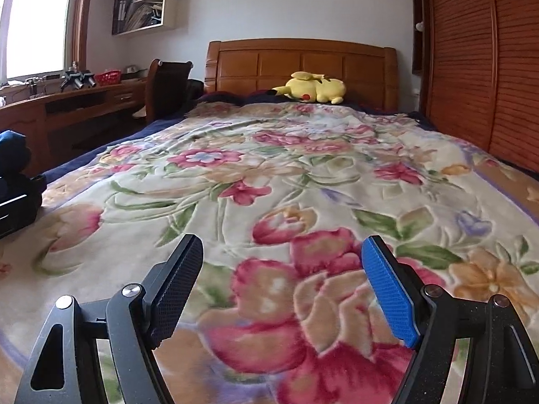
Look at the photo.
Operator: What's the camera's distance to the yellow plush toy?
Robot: 155 centimeters.
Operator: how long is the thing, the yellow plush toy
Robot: 37 centimeters.
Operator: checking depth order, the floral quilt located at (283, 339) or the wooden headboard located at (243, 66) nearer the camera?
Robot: The floral quilt.
